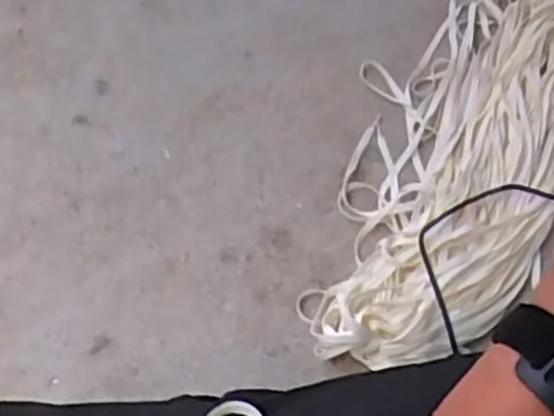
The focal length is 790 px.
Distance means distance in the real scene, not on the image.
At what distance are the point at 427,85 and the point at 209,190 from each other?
0.918 feet

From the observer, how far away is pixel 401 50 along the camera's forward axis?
37.59 inches

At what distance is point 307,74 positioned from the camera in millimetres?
958

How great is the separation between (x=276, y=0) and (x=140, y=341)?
46.8 cm

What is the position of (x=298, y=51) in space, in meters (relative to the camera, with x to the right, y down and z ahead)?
(0.027, -0.192, 0.980)

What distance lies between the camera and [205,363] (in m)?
0.756

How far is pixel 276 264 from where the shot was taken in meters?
0.816

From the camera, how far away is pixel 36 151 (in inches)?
34.63

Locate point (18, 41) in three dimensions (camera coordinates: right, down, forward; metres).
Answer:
(-0.303, -0.196, 0.979)

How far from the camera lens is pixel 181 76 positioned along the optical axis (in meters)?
0.950

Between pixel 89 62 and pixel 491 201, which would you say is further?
pixel 89 62

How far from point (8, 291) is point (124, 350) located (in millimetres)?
135

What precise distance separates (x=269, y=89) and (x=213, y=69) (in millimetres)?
71

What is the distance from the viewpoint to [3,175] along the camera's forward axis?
87.0cm

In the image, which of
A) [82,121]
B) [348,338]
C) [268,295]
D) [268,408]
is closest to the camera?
[268,408]

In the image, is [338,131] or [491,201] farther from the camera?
[338,131]

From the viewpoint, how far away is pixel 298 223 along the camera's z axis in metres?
0.841

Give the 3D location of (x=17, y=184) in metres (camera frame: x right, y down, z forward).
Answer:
(-0.269, -0.024, 0.863)

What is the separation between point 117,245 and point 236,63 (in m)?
0.267

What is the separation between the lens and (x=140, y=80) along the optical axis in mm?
939

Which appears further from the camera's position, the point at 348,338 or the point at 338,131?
the point at 338,131

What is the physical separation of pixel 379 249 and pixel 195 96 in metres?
0.302

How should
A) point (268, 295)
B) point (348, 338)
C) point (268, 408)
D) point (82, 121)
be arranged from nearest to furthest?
point (268, 408), point (348, 338), point (268, 295), point (82, 121)
